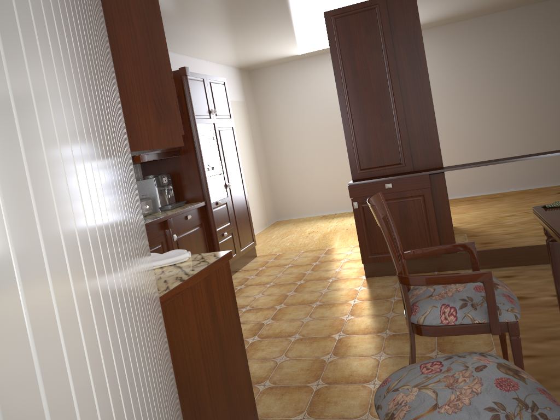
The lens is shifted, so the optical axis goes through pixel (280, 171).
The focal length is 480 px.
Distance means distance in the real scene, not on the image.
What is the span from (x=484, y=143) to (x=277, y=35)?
11.0ft

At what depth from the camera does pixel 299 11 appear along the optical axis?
15.5 feet

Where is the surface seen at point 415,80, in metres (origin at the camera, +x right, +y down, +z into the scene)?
(1.07, -0.71, 3.81)

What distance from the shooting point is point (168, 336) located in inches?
57.7

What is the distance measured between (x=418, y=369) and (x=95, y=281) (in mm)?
999

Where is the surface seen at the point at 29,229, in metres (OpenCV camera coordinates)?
(-0.13, 0.03, 0.25)

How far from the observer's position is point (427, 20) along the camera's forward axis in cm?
626

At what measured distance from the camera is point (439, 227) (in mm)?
3749

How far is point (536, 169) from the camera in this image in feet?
21.8

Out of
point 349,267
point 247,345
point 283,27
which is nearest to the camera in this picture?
point 247,345

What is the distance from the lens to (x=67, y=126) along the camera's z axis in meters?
0.42

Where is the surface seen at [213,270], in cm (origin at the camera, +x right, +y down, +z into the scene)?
(-25, 36, 178)

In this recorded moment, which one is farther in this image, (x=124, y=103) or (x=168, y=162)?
(x=168, y=162)

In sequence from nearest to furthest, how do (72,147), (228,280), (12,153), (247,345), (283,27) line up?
(12,153)
(72,147)
(228,280)
(247,345)
(283,27)

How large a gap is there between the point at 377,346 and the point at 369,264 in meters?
1.29

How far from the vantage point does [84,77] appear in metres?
0.61

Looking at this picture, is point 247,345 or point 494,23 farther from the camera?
point 494,23

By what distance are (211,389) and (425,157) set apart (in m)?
2.74

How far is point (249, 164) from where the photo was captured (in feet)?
23.4

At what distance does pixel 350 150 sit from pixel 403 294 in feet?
7.88

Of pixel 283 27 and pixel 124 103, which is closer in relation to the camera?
pixel 124 103

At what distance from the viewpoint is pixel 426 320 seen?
1637 millimetres

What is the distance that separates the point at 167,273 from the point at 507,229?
3.96 metres
